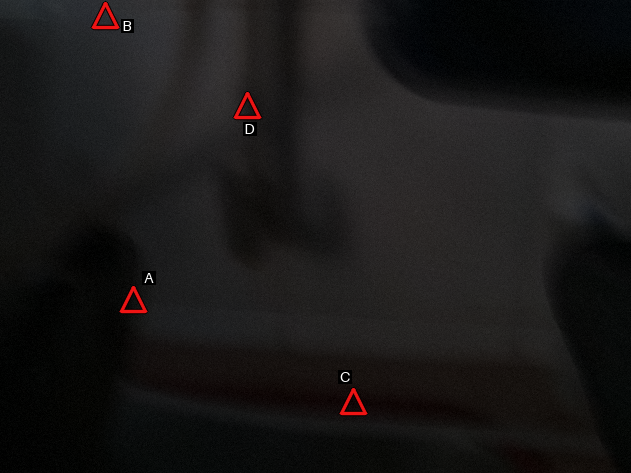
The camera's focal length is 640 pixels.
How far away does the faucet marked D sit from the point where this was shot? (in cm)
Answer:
47.0
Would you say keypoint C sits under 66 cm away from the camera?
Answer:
yes
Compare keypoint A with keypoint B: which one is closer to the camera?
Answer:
keypoint A
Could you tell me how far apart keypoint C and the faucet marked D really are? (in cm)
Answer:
23.4
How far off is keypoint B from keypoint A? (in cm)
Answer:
44.8
